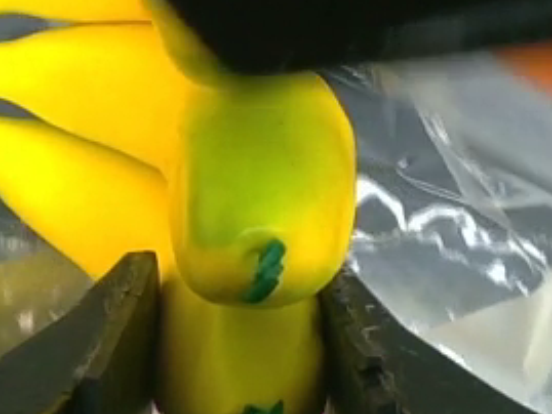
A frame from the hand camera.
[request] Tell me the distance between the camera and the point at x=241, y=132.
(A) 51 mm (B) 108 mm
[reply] B
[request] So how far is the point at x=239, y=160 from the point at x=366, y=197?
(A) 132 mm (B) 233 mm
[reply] B
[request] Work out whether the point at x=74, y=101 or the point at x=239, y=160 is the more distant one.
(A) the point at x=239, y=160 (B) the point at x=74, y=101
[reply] B
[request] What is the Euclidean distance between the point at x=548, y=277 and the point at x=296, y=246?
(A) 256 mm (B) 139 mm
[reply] A
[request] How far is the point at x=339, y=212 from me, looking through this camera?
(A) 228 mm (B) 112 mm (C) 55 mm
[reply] B
